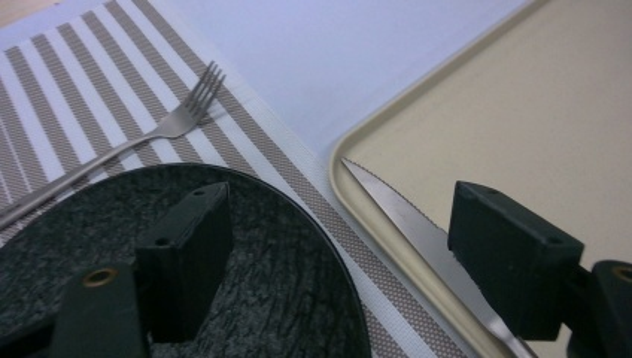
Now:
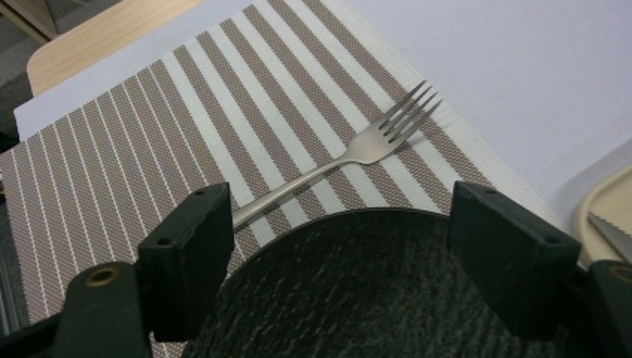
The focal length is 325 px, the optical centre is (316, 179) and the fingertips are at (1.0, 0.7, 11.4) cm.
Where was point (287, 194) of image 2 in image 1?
[97, 168]
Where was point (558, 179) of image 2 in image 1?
[327, 137]
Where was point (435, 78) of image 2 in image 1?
[237, 63]
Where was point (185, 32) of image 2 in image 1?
[21, 34]
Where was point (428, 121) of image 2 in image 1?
[230, 99]
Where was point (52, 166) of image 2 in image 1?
out of view
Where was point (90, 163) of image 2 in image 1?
out of view
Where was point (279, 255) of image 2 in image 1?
[61, 215]
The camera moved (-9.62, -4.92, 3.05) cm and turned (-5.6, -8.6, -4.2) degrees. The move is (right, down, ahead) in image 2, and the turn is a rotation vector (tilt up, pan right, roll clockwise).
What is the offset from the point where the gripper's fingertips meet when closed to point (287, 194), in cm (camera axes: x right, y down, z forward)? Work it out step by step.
Match in image 1: (97, 168)
Lens distortion: small
Corrected for the turn = (97, 168) rotated by (5.6, 8.6, 4.2) degrees = (162, 125)
Parallax in x = 162 - 287 = -125 px
Pixels from centre = 162 - 316 = -154 px
Depth = (focal length · move right - pixels from centre · move ahead) / parallax = (325 · (-9.62) - (-154) · 3.05) / (-125) = (-3126.5 - (-469.7)) / (-125) = -2656.8 / (-125) = 21.3 cm
Right of the camera = (x - centre x) · depth / focal length = (287 - 316) · 21.3 / 325 = -1.9 cm
Down from the camera = (y - centre y) · depth / focal length = (194 - 179) · 21.3 / 325 = 1.0 cm
From the fingertips = (right, down, depth) - fingertips = (-1.9, 1.0, 21.3) - (1.0, 0.7, 11.4) = (-2.9, 0.3, 9.9) cm
Is that point where the fingertips would close? no
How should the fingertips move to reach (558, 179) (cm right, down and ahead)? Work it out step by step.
Match in image 1: (327, 137)
Lens distortion: small
Corrected for the turn = (327, 137) rotated by (5.6, 8.6, 4.2) degrees = (381, 106)
Parallax in x = 381 - 558 = -177 px
Pixels from centre = 381 - 316 = 65 px
Depth = (focal length · move right - pixels from centre · move ahead) / parallax = (325 · (-9.62) - 65 · 3.05) / (-177) = (-3126.5 - 198.25) / (-177) = -3324.75 / (-177) = 18.8 cm
Right of the camera ≈ 14.2 cm
Down from the camera ≈ 0.0 cm
From the fingertips = (right, down, depth) - fingertips = (14.2, 0.0, 18.8) - (1.0, 0.7, 11.4) = (13.2, -0.7, 7.4) cm
Is that point where the fingertips would close? no
